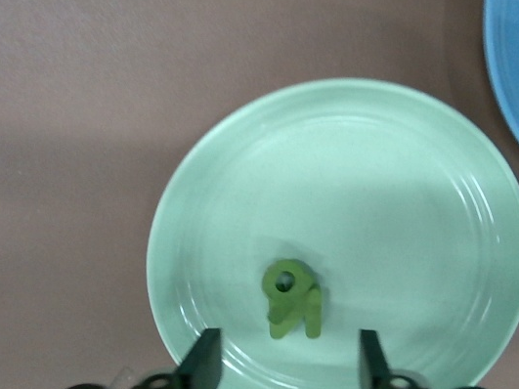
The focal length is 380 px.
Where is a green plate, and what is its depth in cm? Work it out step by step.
Position in the image: (359, 179)
Edges: (159, 329), (513, 177)
Apparent size = √((513 - 159)² + (329 - 177)²) = 385 px
True size ≈ 19.4 cm
Depth = focal length × true size / apparent size = 380 × 19.4 / 385 = 19.1 cm
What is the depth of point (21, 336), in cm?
22.1
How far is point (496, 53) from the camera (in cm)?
17.6
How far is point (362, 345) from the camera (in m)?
0.144
